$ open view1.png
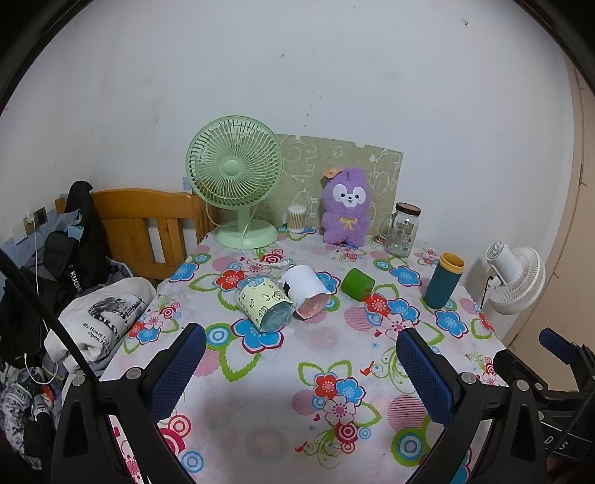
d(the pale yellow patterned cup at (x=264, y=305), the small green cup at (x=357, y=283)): 18 cm.
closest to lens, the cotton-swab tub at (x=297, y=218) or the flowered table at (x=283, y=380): The flowered table.
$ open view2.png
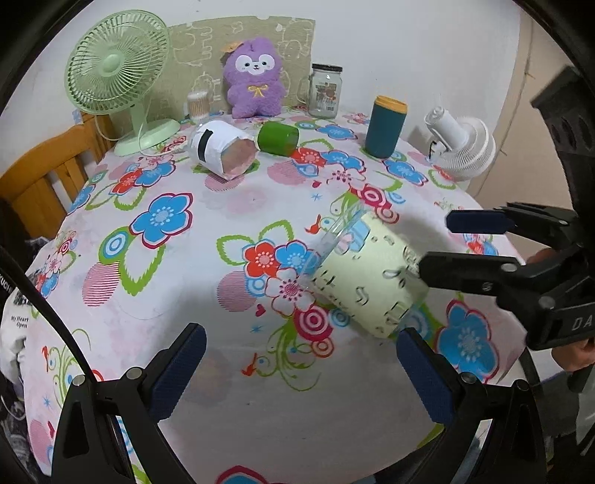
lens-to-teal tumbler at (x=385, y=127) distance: 31 cm.
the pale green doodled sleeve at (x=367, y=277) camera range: 13 cm.
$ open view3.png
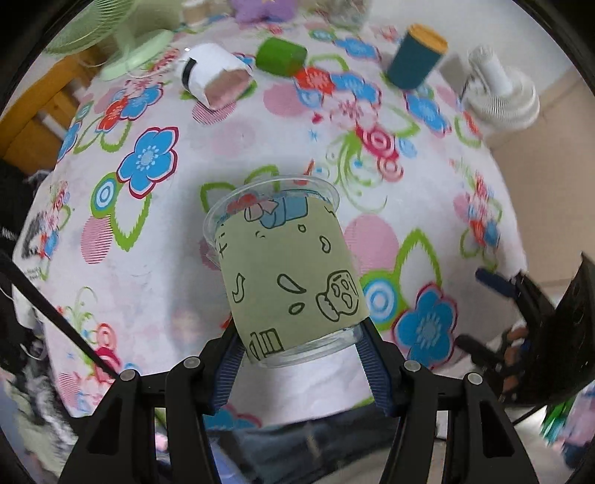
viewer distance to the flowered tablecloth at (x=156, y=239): 18 cm.
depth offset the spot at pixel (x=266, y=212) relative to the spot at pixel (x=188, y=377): 2 cm.
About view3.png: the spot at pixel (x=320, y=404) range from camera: 18 cm.
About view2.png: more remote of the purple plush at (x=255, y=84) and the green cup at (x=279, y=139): The purple plush.
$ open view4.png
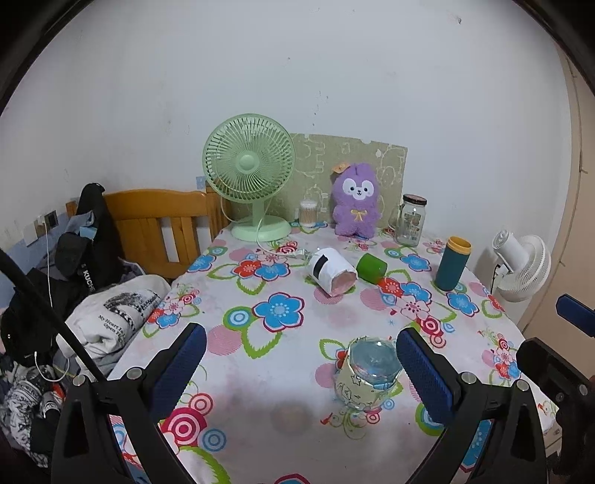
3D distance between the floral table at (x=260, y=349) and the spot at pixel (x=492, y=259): 104 cm.
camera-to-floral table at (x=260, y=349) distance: 29 cm.
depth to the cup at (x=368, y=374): 19 cm.
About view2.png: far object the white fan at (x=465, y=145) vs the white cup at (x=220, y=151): The white fan.
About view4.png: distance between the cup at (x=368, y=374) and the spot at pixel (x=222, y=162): 49 cm.
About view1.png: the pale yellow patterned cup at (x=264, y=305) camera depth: 32 cm.
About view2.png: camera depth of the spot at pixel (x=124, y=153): 34 cm.
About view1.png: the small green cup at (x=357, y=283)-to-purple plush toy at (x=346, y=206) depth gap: 18 cm.
